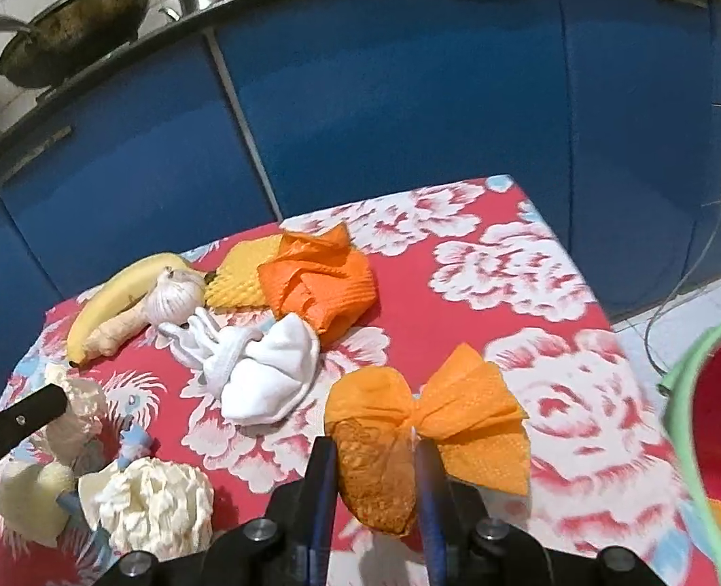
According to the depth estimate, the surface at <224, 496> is 18.0 centimetres from the camera.
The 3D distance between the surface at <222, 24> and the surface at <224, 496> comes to 49.4 centimetres.
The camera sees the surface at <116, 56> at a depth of 38.2 centimetres.
